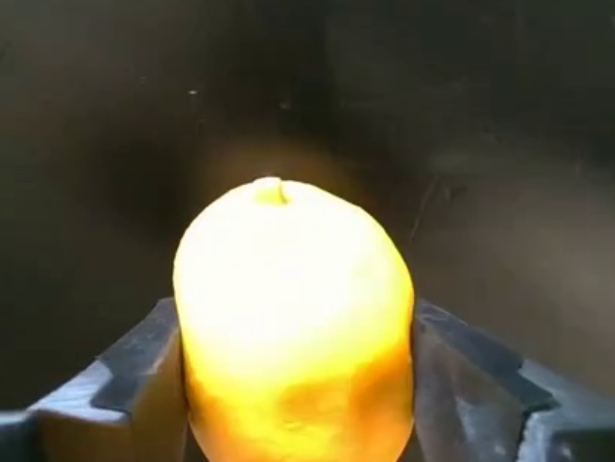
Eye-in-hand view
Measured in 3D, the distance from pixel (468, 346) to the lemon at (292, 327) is 2.9 cm.
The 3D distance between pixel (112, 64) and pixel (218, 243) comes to 5.7 cm.
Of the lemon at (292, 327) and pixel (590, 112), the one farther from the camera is pixel (590, 112).
